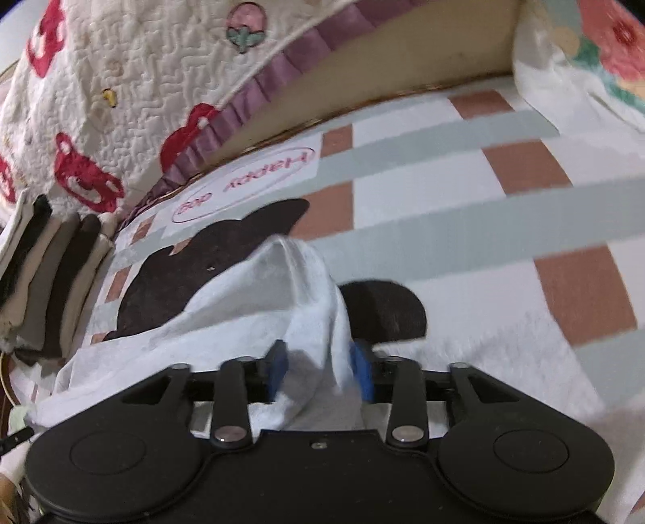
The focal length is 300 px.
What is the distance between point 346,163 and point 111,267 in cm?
51.1

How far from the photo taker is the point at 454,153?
0.249 m

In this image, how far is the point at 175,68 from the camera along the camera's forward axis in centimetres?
33.4

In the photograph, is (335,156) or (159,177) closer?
(335,156)

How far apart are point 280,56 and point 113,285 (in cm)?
47.0

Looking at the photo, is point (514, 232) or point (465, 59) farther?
point (465, 59)

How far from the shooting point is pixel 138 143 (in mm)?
448

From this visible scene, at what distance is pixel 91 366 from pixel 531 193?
1.612 feet

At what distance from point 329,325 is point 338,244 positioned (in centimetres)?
11.1

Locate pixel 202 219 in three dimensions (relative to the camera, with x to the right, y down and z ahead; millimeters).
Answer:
(-165, -87, 402)

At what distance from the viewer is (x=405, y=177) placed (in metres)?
0.261

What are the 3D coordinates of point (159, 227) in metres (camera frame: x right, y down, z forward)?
(-0.286, -0.095, 0.480)

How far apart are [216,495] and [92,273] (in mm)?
709

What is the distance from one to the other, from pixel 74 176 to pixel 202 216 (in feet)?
1.484

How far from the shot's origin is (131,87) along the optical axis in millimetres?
351

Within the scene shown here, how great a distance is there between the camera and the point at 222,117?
41.0 centimetres

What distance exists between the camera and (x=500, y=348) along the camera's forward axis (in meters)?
0.149

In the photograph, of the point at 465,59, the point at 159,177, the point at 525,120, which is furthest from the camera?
the point at 159,177

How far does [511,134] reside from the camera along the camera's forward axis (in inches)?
8.97

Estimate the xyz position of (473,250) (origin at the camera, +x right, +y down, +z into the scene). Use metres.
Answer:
(0.110, -0.021, 0.191)

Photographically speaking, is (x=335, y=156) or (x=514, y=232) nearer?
(x=514, y=232)

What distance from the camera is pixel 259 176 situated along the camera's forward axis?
39.0cm

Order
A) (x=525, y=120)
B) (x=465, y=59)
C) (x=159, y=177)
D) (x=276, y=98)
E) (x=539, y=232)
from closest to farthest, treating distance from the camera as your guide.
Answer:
(x=539, y=232), (x=525, y=120), (x=465, y=59), (x=276, y=98), (x=159, y=177)
